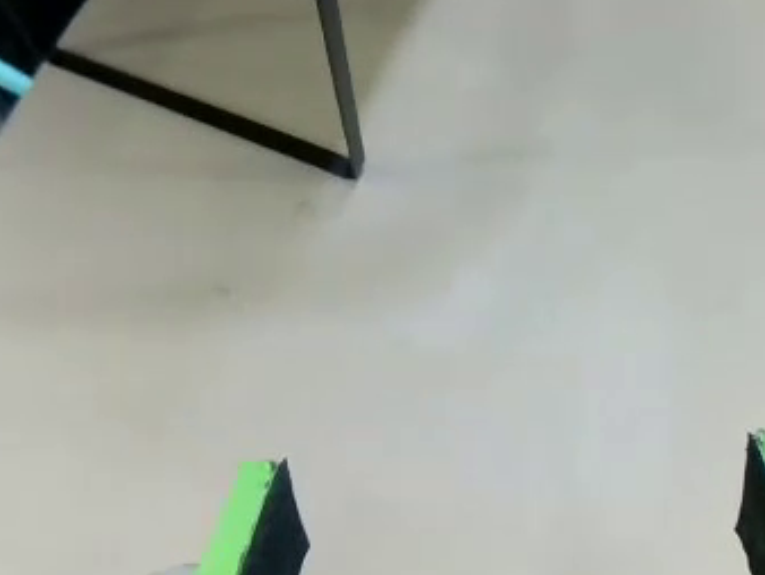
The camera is 0.371 metres above the tabletop.
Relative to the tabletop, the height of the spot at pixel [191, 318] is 0.000 metres.
